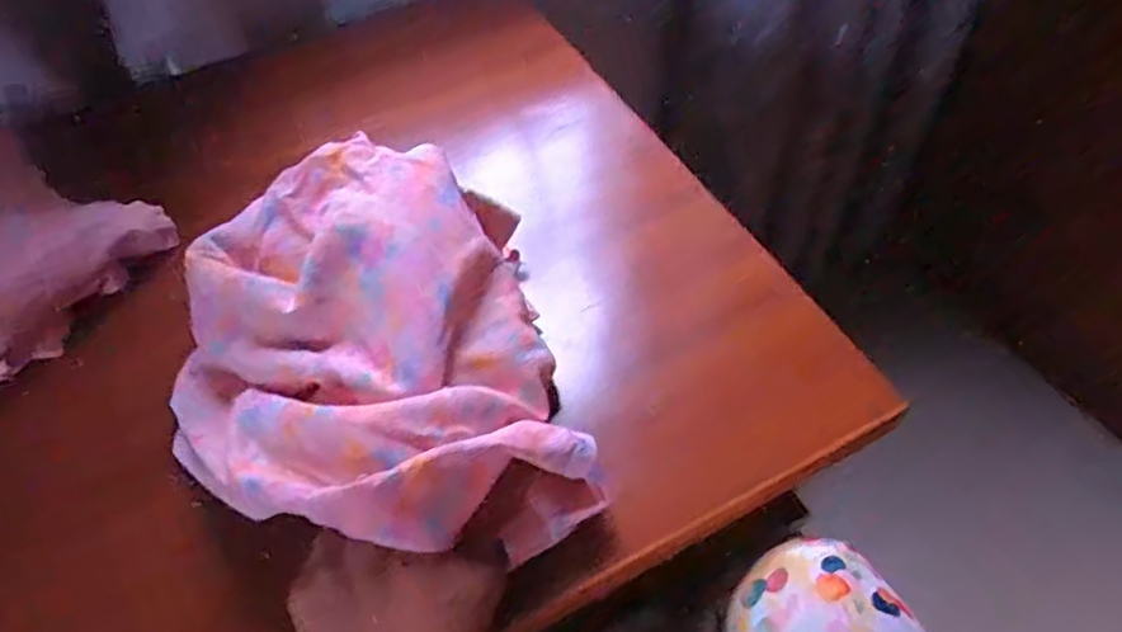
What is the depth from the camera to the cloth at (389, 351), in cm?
37.8
